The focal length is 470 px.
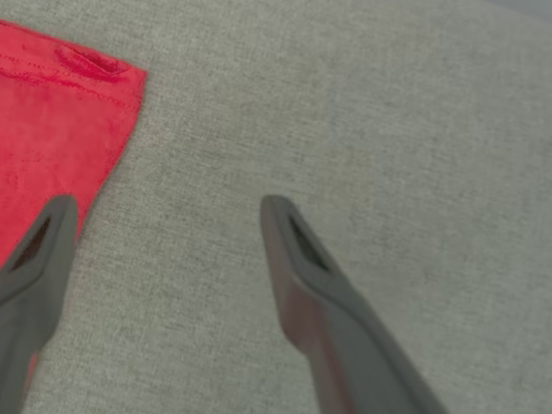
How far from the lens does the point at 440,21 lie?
0.806 ft

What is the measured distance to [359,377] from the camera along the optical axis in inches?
2.89

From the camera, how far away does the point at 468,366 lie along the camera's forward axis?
23.7cm

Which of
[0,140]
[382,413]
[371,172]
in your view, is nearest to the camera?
[382,413]

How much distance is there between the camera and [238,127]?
0.205 m

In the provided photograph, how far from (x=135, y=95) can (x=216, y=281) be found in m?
0.088

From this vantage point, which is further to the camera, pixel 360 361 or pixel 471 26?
pixel 471 26

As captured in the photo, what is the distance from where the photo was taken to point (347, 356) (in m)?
0.076

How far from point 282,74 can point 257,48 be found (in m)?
0.016

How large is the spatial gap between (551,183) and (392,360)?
0.706 feet

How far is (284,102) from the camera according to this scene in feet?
0.700

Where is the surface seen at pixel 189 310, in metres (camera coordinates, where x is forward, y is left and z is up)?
(0.196, 0.036, -0.044)

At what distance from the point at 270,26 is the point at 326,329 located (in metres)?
0.170

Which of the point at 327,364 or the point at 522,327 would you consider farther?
the point at 522,327

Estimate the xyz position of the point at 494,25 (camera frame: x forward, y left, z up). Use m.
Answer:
(0.255, -0.107, 0.091)

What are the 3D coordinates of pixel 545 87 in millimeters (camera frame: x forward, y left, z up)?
(263, -132, 60)

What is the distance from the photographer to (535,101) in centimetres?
25.9

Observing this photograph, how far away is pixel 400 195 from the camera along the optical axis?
0.228m

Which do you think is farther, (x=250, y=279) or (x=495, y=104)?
(x=495, y=104)

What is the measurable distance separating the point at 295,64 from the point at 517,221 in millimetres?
128

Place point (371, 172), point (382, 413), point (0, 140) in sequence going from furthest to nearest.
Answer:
point (371, 172), point (0, 140), point (382, 413)

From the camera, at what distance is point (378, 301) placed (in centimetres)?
22.3
